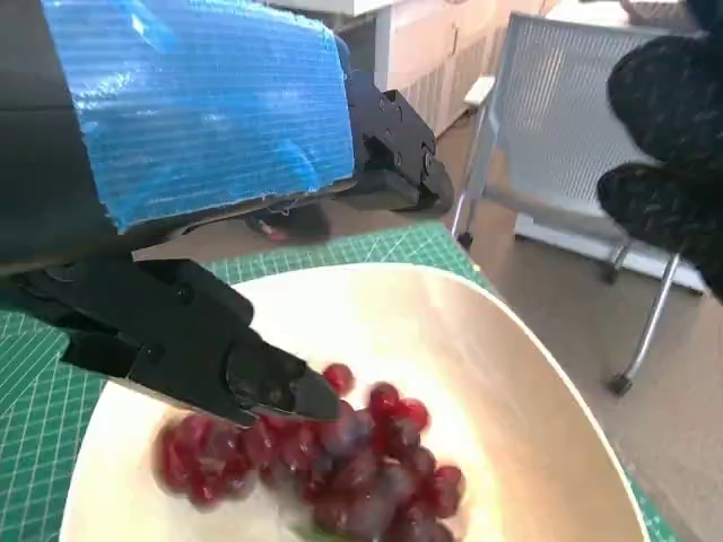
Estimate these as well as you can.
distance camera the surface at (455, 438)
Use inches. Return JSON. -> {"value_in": 10.1}
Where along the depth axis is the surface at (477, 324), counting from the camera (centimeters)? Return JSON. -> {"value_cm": 27.5}
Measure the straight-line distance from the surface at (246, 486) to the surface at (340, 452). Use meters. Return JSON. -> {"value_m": 0.050}
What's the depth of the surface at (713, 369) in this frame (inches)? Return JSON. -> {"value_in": 50.2}
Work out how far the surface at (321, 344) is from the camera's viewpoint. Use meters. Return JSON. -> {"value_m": 0.286}
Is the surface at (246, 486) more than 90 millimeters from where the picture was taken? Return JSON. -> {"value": true}
